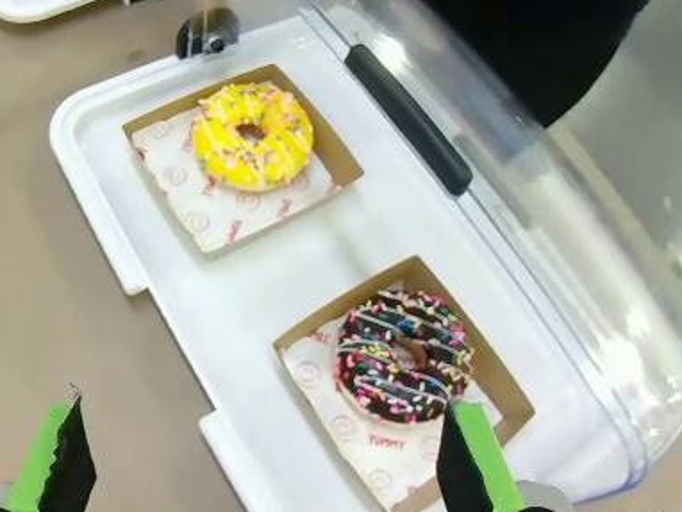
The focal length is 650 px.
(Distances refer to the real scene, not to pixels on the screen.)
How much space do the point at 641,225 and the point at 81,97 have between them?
67.62 inches

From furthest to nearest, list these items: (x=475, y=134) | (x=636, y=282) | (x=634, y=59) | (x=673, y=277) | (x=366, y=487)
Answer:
(x=634, y=59) → (x=673, y=277) → (x=366, y=487) → (x=475, y=134) → (x=636, y=282)

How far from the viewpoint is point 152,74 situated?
0.500 metres

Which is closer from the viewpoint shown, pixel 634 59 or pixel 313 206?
pixel 313 206

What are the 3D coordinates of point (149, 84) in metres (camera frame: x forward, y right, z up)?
(0.496, -0.154, 0.140)

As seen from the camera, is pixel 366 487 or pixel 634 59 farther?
pixel 634 59

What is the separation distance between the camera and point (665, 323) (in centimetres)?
31.7

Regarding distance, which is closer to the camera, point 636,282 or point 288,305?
point 636,282

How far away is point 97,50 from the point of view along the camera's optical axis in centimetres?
53.3

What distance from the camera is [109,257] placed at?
425 mm

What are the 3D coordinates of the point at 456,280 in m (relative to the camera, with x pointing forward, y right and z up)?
(0.498, 0.090, -0.020)

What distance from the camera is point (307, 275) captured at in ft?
1.557

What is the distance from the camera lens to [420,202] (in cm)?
52.4

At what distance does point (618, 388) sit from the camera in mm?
287

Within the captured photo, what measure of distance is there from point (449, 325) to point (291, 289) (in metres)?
0.116

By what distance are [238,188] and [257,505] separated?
230 millimetres

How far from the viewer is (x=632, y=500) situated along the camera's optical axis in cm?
45.1

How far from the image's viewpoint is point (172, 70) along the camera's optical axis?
50.6 centimetres

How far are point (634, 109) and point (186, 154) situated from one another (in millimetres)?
1943

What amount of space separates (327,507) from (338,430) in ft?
0.173

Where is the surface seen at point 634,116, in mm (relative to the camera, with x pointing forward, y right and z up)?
(2000, 1004, 455)

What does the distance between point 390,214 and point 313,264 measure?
7.9cm

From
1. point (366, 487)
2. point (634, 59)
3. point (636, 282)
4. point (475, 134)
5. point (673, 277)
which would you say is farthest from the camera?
point (634, 59)
